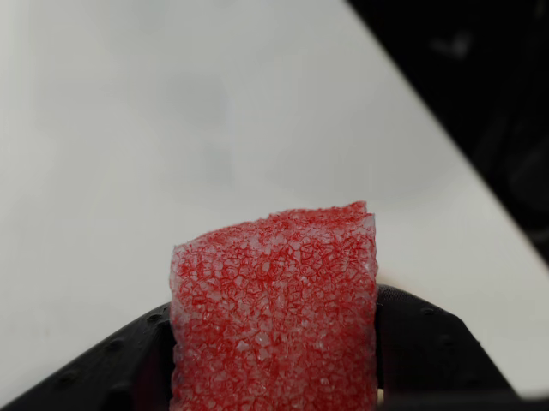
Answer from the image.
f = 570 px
which farther the speckled red cube at pixel (274, 307) or the spot at (427, 379): The speckled red cube at pixel (274, 307)
estimated depth of the spot at (253, 344): 10.4cm
the spot at (172, 350) distance from viewpoint: 10.9cm
the spot at (327, 333) observed depth: 10.4cm
range the spot at (172, 350) to the speckled red cube at pixel (274, 307): 2.3cm
